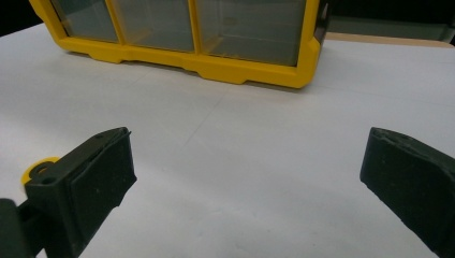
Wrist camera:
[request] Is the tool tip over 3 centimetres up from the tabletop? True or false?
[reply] True
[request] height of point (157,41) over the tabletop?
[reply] 3.3 centimetres
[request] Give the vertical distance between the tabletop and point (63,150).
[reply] 0.0 centimetres
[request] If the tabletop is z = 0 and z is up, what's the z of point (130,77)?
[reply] 0.0 centimetres
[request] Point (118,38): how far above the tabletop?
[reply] 3.4 centimetres
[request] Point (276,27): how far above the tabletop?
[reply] 6.1 centimetres
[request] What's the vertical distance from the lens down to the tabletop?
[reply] 13.9 centimetres
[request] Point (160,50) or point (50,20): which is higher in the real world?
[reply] Point (50,20)
